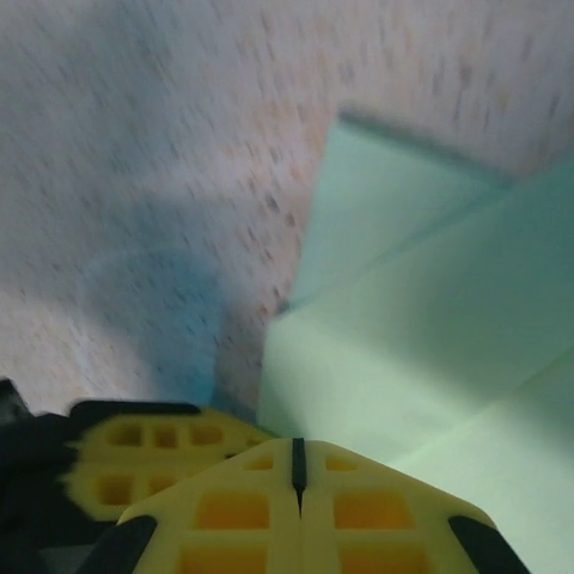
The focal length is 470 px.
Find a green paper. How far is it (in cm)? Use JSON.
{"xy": [401, 353], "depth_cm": 11.1}
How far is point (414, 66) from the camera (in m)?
0.092
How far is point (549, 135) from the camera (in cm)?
8.0
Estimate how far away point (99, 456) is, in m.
0.127
